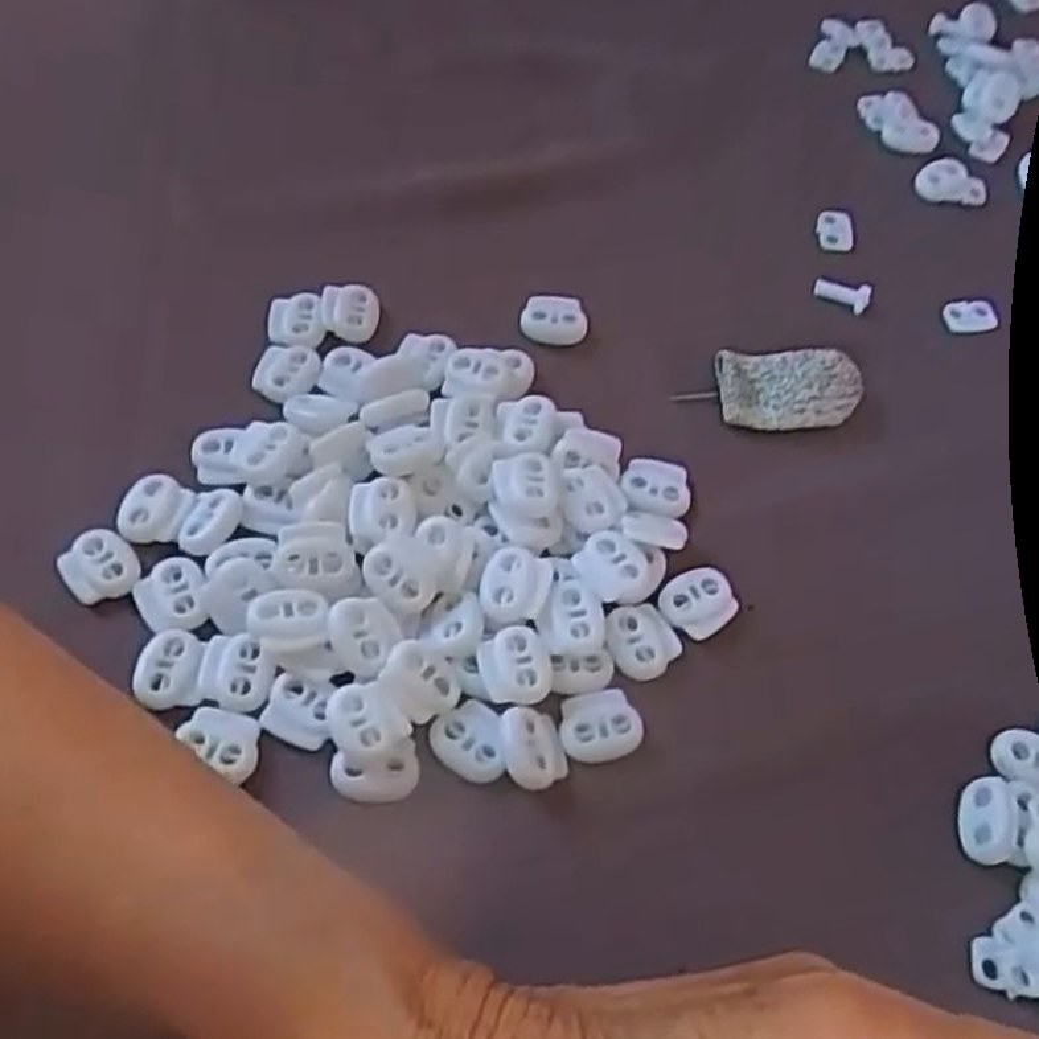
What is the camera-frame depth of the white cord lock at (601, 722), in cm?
28.5
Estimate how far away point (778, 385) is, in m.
0.341
